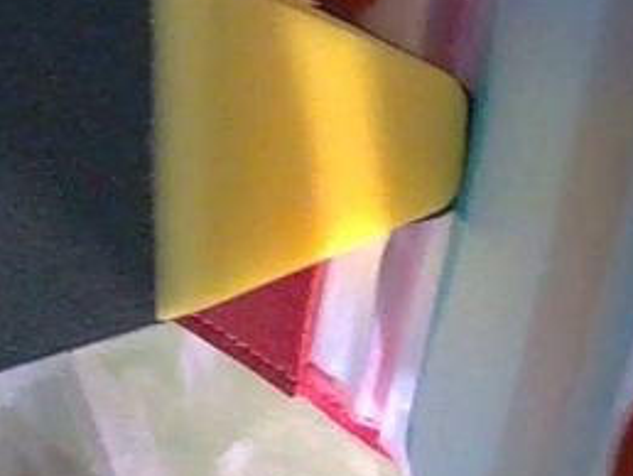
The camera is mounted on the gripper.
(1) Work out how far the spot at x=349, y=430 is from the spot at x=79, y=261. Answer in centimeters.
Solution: ~6.5cm
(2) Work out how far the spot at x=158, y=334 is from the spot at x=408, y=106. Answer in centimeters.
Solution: ~9.9cm
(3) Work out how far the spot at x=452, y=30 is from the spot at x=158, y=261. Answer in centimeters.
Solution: ~5.0cm
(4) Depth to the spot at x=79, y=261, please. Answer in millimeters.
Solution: ~97mm
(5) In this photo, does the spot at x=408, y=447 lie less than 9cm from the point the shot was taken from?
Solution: no
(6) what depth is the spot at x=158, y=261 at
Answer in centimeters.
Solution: ~9.6cm
